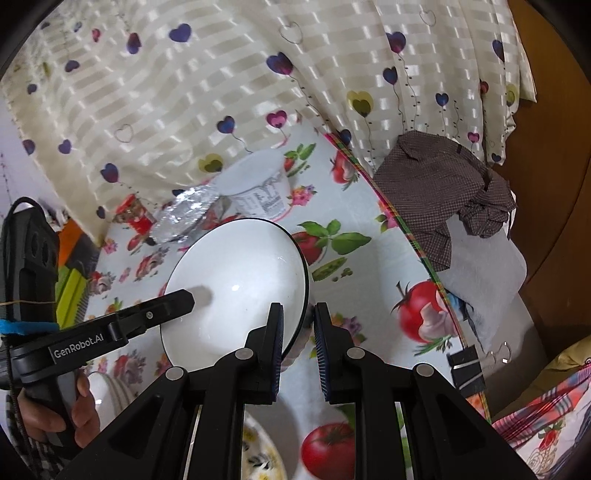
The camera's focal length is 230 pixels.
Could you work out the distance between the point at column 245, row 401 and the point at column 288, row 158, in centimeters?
approx 49.8cm
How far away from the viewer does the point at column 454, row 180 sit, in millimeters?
Close to 418mm.
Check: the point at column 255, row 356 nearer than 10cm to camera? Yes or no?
Yes
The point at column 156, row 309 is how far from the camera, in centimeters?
13.1cm.
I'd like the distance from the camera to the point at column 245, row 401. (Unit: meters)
I'd say 0.065m.
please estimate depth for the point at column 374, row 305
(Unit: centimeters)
It's about 22.5cm away.
